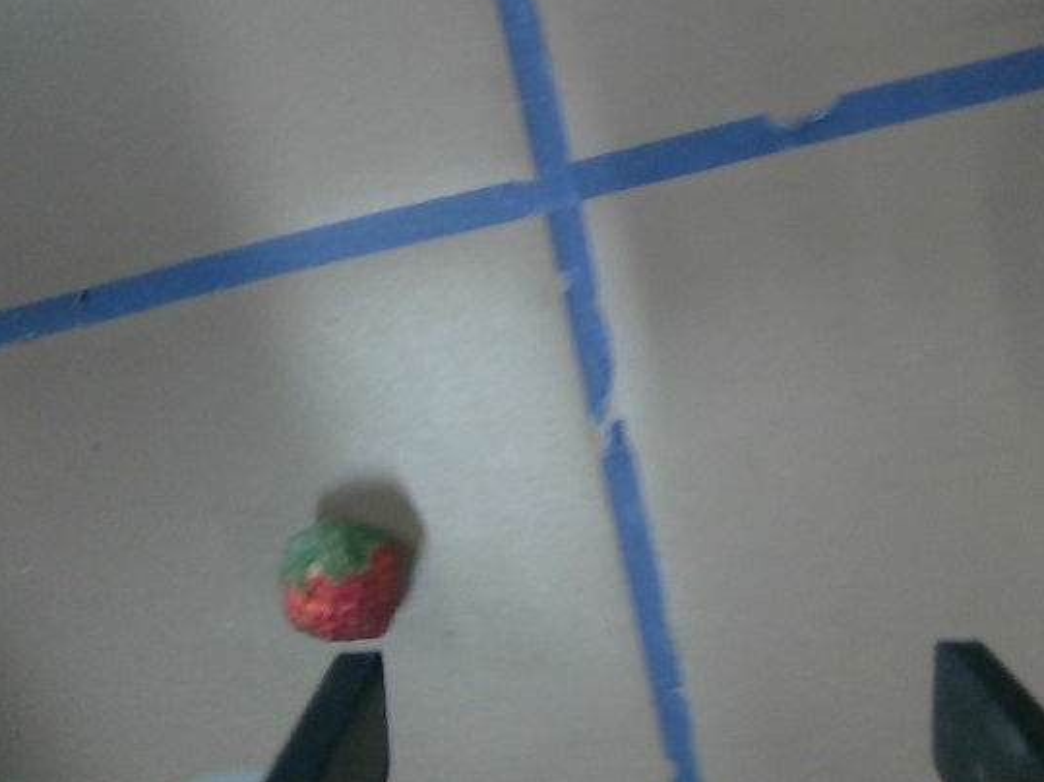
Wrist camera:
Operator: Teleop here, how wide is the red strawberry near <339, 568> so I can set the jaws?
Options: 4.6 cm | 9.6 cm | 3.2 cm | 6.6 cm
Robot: 3.2 cm
